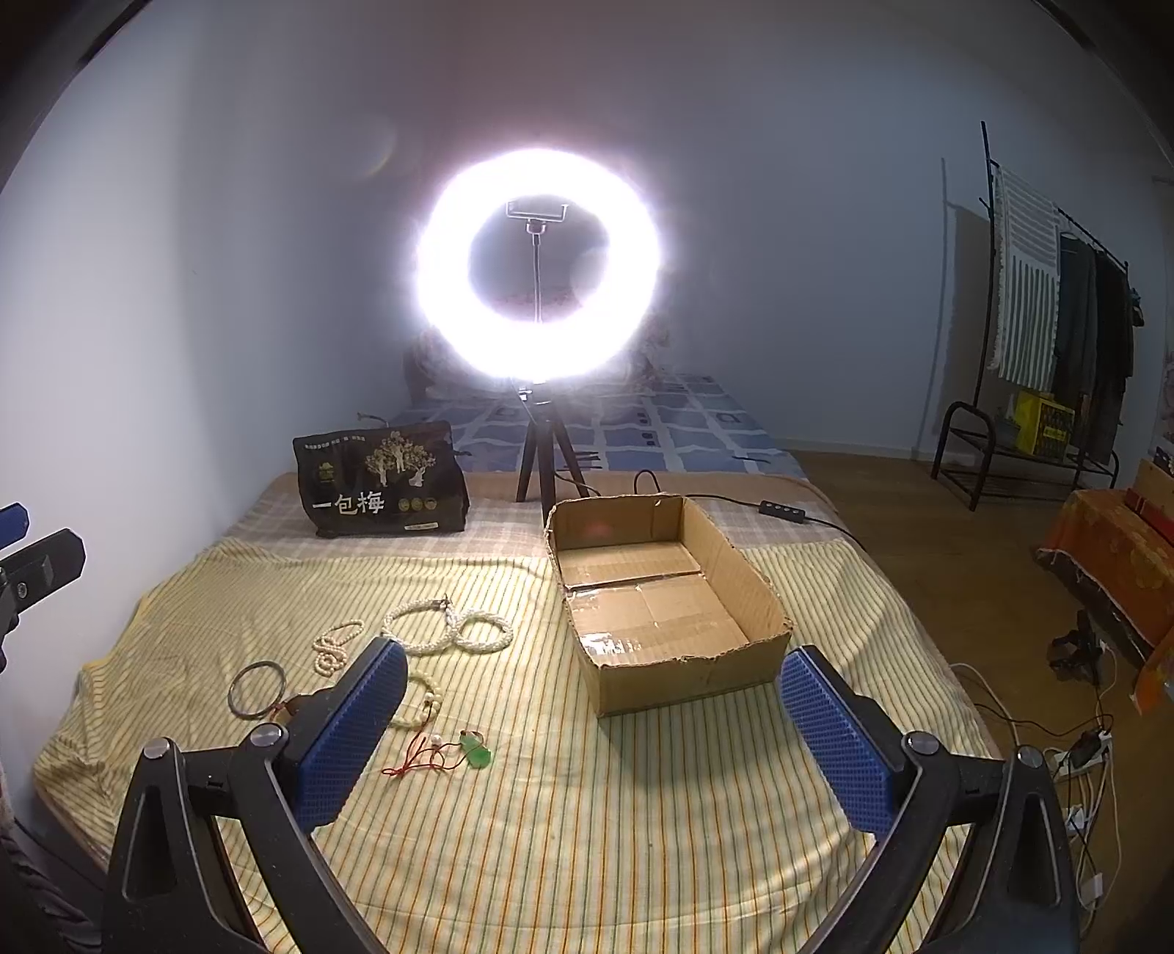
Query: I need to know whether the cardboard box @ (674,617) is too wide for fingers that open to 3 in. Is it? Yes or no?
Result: yes
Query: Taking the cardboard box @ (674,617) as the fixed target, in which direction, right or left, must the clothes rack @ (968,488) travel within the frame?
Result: left
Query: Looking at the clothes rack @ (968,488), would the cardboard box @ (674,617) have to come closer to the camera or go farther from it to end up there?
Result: farther
